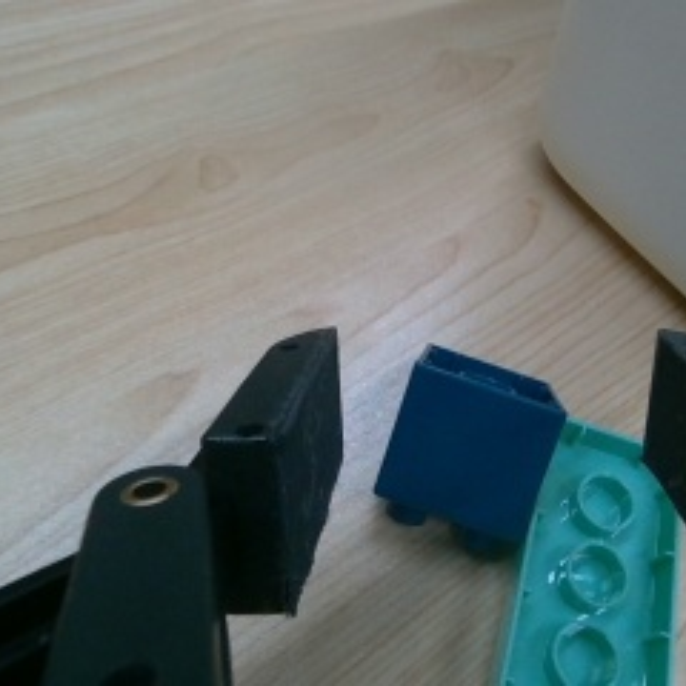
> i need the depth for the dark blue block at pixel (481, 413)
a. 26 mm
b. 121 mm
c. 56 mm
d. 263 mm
b.
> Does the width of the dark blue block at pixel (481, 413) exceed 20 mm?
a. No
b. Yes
b.
